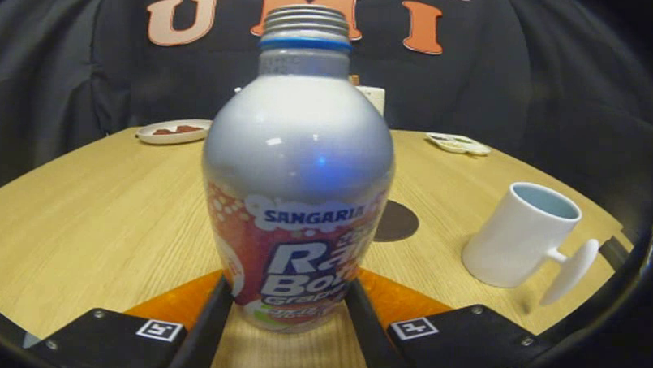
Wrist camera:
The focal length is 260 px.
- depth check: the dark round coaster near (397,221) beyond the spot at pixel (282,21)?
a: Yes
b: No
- a
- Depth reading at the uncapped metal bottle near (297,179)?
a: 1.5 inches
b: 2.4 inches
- b
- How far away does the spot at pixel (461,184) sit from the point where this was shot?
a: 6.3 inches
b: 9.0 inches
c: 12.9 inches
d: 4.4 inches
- c
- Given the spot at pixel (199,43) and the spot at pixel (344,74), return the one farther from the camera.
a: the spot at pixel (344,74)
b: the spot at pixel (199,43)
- b
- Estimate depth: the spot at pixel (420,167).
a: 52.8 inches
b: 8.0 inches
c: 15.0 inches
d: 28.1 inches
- c
